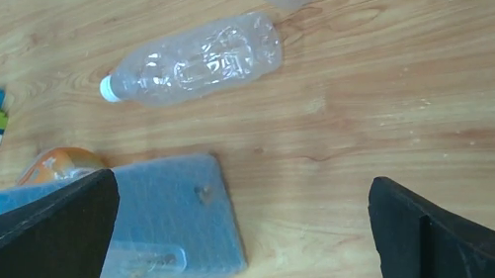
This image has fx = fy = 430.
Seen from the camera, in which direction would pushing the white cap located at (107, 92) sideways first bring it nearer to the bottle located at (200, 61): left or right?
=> Right.
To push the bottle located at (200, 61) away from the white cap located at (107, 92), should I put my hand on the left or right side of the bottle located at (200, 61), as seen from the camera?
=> Left.
